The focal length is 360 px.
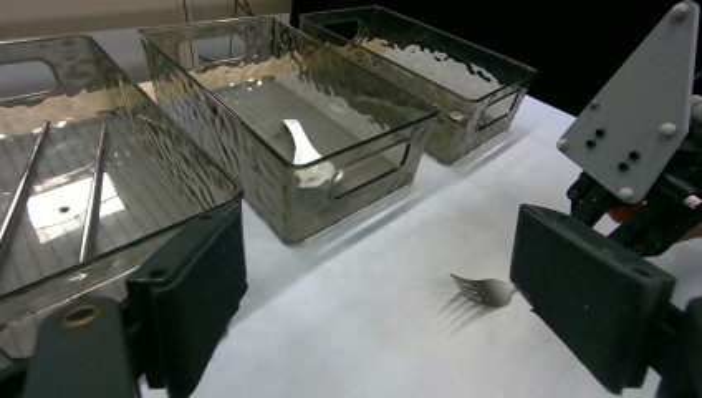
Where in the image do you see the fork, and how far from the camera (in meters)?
(484,291), 0.263 meters

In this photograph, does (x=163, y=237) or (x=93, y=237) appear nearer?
(x=163, y=237)

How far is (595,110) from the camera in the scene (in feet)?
0.639

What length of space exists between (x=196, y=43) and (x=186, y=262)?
39.1 cm

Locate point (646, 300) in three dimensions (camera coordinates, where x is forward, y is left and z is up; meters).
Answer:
(0.063, -0.052, -0.018)

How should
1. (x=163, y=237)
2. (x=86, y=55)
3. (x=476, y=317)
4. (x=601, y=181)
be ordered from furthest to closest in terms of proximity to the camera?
(x=86, y=55), (x=476, y=317), (x=601, y=181), (x=163, y=237)

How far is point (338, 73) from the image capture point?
379 mm

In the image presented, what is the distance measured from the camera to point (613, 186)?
0.190m

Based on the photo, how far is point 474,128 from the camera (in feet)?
1.207

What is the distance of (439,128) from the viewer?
1.199 feet

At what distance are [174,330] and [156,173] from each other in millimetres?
280

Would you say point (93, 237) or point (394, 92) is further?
point (394, 92)

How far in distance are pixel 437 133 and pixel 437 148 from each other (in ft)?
0.054

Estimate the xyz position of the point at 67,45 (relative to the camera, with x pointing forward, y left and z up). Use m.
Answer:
(0.309, 0.246, 0.133)

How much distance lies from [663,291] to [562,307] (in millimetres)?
22

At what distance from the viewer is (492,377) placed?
0.711 ft

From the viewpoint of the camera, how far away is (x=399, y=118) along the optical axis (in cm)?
33.9

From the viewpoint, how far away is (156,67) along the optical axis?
1.116ft
